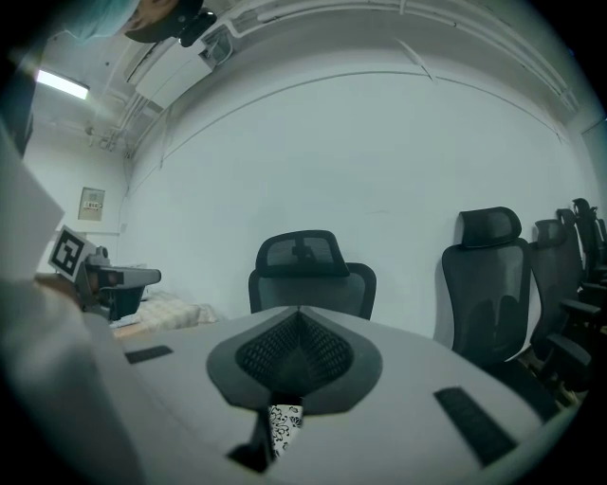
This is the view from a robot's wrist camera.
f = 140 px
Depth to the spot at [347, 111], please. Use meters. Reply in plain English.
Maybe 0.599 meters.
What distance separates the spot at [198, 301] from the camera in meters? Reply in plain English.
Depth: 0.836 meters.
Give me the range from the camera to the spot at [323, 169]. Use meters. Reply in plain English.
About 0.628 meters from the camera.
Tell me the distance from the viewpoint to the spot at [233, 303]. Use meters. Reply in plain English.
I'd say 0.743 meters.
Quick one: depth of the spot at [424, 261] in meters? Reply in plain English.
Looks like 0.496 meters.
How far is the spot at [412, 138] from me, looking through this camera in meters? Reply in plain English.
0.510 meters or so.
